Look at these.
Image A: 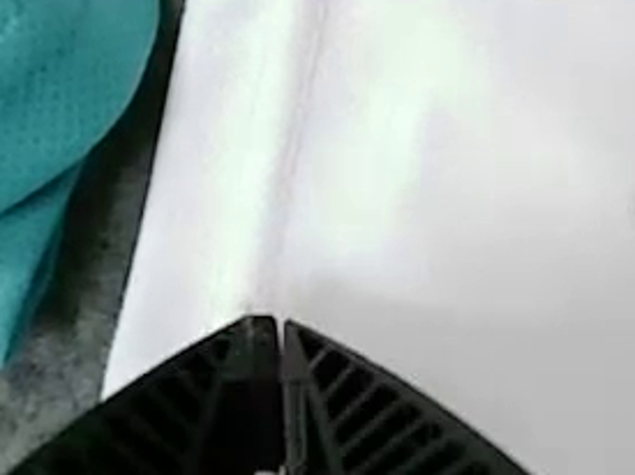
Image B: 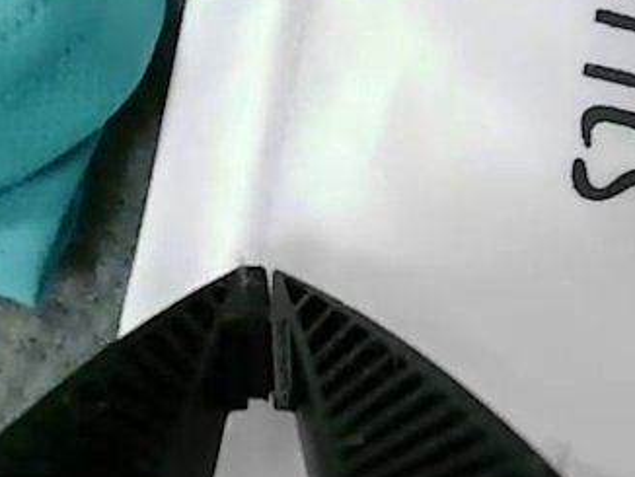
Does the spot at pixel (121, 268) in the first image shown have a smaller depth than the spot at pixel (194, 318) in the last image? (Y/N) N
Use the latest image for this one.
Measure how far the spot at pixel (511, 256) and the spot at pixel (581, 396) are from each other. 2.3 centimeters
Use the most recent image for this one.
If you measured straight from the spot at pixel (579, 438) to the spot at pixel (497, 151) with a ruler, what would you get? 4.5 centimeters
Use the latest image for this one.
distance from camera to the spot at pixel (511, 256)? 13.8 centimeters
